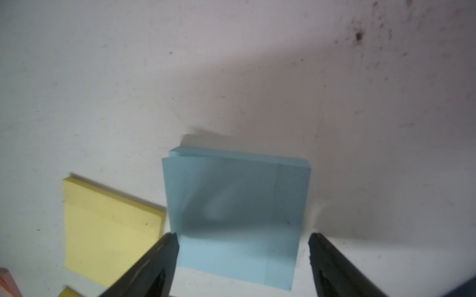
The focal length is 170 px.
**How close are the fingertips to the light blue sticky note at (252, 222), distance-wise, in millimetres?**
Approx. 12 millimetres

